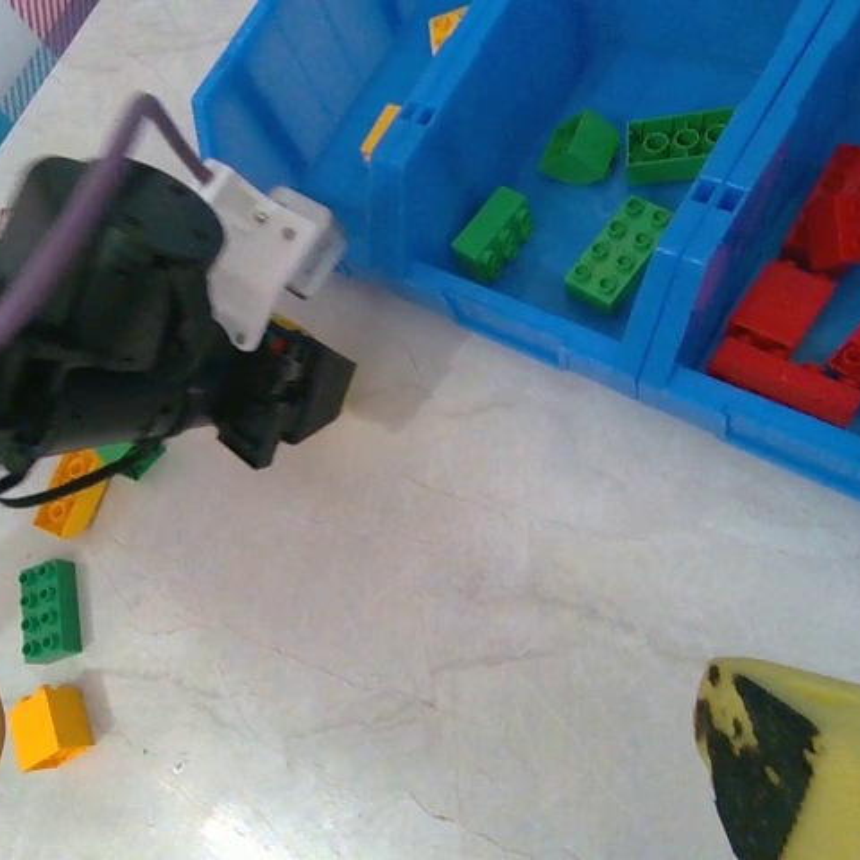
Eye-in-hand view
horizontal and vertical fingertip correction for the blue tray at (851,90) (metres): 0.264 right, 0.072 up
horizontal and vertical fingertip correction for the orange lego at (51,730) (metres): 0.175 left, 0.275 down
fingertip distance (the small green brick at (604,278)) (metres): 0.355
